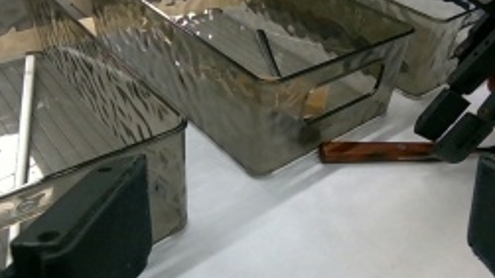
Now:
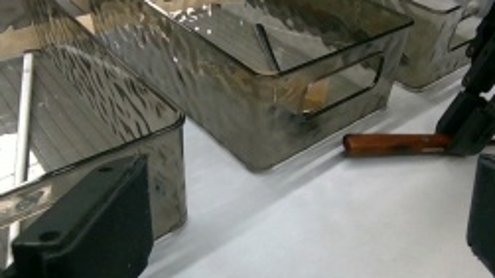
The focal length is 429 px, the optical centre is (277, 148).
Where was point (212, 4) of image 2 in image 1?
[213, 9]
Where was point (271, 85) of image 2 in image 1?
[272, 91]
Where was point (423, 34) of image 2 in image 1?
[423, 42]
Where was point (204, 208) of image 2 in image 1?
[204, 211]
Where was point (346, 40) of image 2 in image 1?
[346, 46]
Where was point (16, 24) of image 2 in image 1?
[18, 26]
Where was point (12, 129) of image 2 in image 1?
[13, 130]
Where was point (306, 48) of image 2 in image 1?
[307, 54]
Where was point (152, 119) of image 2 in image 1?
[154, 122]
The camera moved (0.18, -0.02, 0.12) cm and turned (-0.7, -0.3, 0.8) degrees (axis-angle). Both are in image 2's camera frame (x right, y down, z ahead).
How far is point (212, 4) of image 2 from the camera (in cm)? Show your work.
Same point in image 1: (213, 9)
Lens distortion: small
With the camera's turn undone = (213, 9) rotated by (0.7, 0.3, -0.8) degrees = (213, 4)
Shift in x = 213 - 212 = 1 px, too small to triangulate
Depth by eye ≈ 49.8 cm
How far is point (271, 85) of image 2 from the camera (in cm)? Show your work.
Same point in image 1: (272, 91)
Lens distortion: small
With the camera's turn undone = (272, 91) rotated by (0.7, 0.3, -0.8) degrees = (273, 86)
Shift in x = 273 - 271 = 2 px, too small to triangulate
Depth by eye ≈ 24.6 cm
